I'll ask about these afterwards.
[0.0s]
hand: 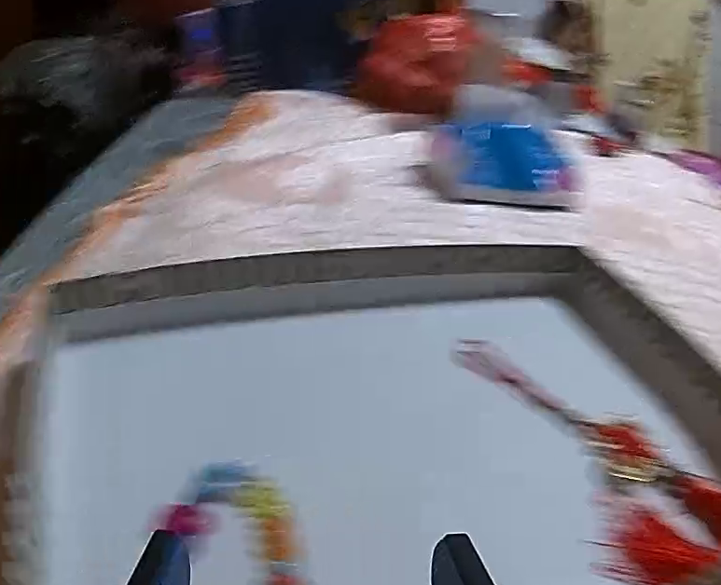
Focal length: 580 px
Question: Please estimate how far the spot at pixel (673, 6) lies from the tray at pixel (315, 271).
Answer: Approximately 125.3 inches.

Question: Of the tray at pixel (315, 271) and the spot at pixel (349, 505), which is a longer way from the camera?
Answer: The tray at pixel (315, 271).

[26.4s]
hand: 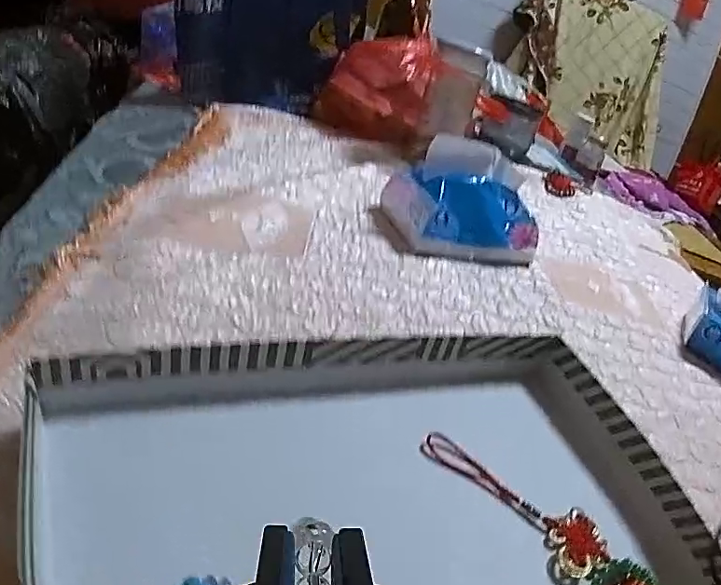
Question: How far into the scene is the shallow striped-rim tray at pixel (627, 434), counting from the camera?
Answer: Estimated at 12.7 inches.

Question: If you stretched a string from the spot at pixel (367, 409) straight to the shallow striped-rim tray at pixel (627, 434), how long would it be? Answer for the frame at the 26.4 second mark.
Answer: My estimate is 6.5 inches.

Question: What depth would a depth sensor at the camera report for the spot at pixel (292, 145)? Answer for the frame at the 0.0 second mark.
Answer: Around 23.5 inches.

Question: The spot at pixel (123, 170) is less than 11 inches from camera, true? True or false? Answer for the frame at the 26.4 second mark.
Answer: false

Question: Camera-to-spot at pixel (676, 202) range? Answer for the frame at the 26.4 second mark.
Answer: About 104.5 inches.

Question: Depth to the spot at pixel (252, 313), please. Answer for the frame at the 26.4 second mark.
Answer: Maybe 15.0 inches.

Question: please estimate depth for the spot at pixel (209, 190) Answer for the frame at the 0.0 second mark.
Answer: Roughly 18.6 inches from the viewpoint.

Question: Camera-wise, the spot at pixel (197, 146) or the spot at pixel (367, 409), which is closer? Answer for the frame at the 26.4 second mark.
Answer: The spot at pixel (367, 409) is closer.

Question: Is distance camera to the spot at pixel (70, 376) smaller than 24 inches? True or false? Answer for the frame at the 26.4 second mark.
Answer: true

